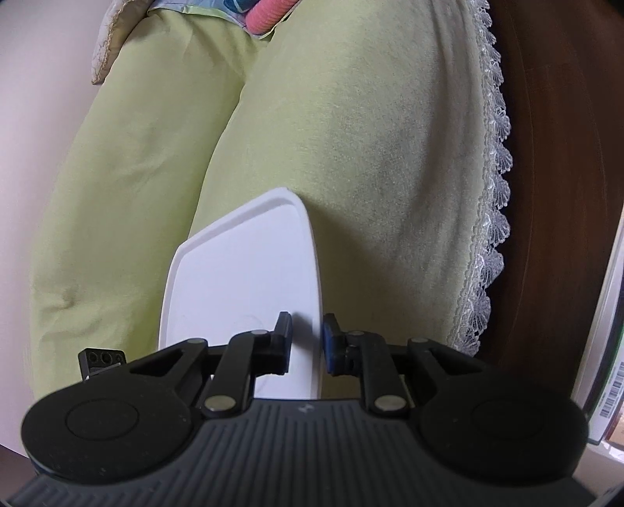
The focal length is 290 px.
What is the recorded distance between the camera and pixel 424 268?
0.27m

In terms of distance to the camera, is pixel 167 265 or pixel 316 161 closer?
pixel 316 161

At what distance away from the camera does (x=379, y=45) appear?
0.23 m

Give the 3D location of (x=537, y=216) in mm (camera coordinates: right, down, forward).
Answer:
(398, -60, 381)

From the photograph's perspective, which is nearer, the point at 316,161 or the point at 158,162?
the point at 316,161

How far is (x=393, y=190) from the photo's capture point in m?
0.23

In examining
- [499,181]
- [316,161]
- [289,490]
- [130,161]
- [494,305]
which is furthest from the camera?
[130,161]

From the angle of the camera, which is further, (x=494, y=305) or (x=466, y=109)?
(x=494, y=305)

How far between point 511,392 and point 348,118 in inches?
8.76

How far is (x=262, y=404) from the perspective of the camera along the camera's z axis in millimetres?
59

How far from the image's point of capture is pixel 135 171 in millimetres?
641

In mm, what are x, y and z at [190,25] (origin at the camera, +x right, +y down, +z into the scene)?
(-362, -704, 644)

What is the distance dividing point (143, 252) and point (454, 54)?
782 mm

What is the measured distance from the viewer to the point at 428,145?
24.8 cm

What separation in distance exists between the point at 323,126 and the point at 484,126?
0.891 ft

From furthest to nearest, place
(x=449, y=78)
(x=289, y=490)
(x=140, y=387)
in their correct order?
(x=449, y=78) > (x=140, y=387) > (x=289, y=490)

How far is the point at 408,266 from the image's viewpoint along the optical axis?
0.26 metres

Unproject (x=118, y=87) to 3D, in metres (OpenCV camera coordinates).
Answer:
(-0.537, -0.468, 0.601)

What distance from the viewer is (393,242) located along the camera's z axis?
0.24m

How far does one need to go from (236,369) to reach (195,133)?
0.77m

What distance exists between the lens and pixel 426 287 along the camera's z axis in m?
0.28

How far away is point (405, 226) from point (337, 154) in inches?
3.51

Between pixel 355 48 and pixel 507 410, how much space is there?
290 mm
